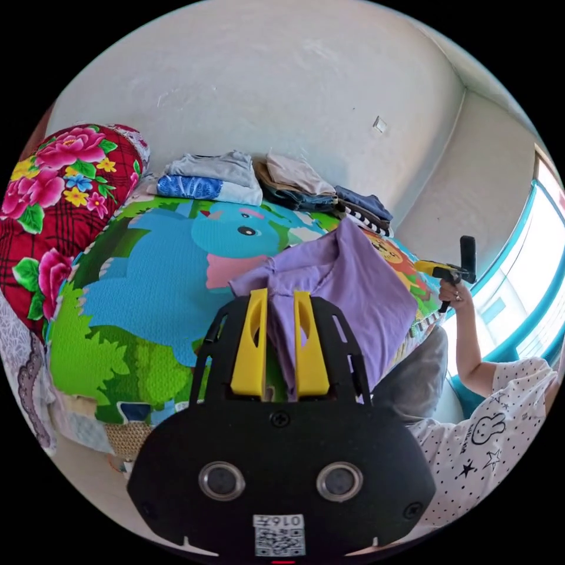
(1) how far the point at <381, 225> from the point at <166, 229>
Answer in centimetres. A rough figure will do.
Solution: approx. 124 cm
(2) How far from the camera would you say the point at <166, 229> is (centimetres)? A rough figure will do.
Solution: approx. 40 cm
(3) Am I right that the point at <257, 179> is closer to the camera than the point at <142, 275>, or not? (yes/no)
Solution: no
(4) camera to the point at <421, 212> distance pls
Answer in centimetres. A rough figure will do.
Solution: approx. 163 cm
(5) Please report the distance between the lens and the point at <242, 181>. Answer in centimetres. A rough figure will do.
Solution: approx. 63 cm
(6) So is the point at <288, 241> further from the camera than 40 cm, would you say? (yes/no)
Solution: yes
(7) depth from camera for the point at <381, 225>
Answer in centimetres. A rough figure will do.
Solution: approx. 101 cm
